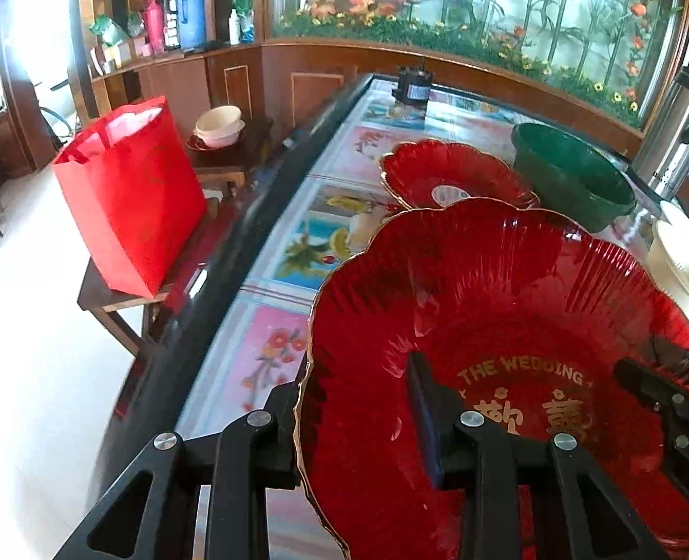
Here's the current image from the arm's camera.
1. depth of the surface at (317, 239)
252 mm.
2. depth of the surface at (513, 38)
848 mm.
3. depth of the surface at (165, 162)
438 mm.
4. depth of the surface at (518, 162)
298 mm.
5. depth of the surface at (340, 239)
253 mm.
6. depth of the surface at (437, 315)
147 mm.
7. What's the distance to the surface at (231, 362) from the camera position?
183 mm.
